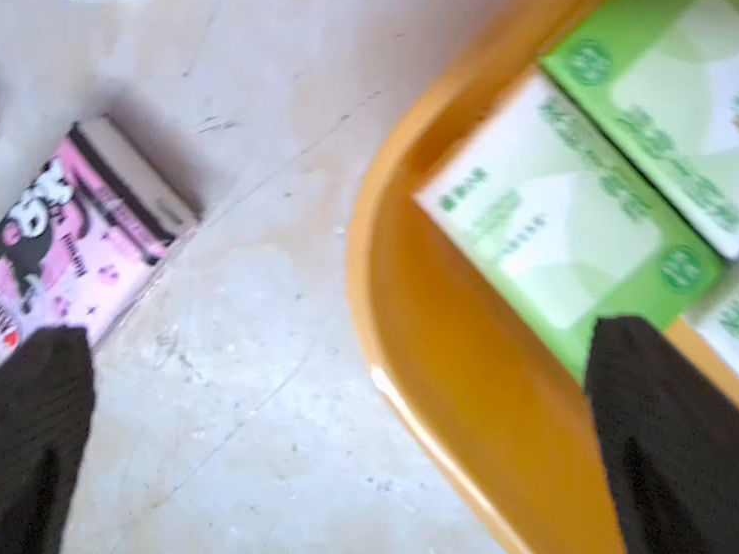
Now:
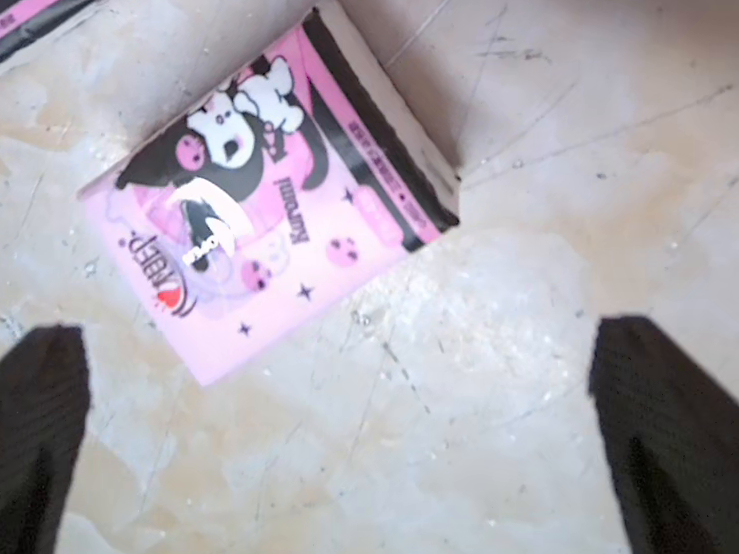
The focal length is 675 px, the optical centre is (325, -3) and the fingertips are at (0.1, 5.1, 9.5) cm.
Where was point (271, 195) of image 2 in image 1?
[60, 247]
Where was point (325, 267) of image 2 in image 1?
[100, 289]
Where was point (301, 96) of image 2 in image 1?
[69, 177]
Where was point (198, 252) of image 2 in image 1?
[24, 300]
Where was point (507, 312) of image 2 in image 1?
[254, 309]
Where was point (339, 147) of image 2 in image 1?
[95, 205]
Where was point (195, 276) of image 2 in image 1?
[24, 318]
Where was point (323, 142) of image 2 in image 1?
[85, 204]
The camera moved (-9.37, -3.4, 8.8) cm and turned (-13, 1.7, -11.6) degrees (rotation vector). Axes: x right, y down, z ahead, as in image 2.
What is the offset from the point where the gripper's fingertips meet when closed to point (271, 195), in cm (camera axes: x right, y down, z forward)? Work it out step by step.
Match in image 1: (60, 247)
Lens distortion: small
Corrected for the turn = (60, 247) rotated by (13, -1.7, 11.6) degrees = (21, 30)
Shift in x = 21 − 271 = -250 px
Pixels from centre = 21 − 325 = -304 px
Depth = (focal length × move right − pixels from centre × move ahead) / shift = (675 × (-9.37) − (-304) × 8.8) / (-250) = (-6324.75 − (-2675.2)) / (-250) = -3649.55 / (-250) = 14.6 cm
Right of the camera ≈ -1.2 cm
Down from the camera ≈ 4.0 cm
Offset = (right, down, depth) − fingertips = (-1.2, 4.0, 14.6) − (0.1, 5.1, 9.5) = (-1.3, -1.1, 5.1) cm
Between the fingers? no
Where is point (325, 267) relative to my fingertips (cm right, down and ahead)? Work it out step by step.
Match in image 1: (100, 289)
Lens distortion: small
Corrected for the turn = (100, 289) rotated by (13, -1.7, 11.6) degrees = (55, 75)
Shift in x = 55 − 325 = -270 px
Pixels from centre = 55 − 325 = -270 px
Depth = (focal length × move right − pixels from centre × move ahead) / shift = (675 × (-9.37) − (-270) × 8.8) / (-270) = (-6324.75 − (-2376)) / (-270) = -3948.75 / (-270) = 14.6 cm
Right of the camera ≈ 0.0 cm
Down from the camera ≈ 5.5 cm
Offset = (right, down, depth) − fingertips = (0.0, 5.5, 14.6) − (0.1, 5.1, 9.5) = (-0.1, 0.4, 5.1) cm
Between the fingers? no
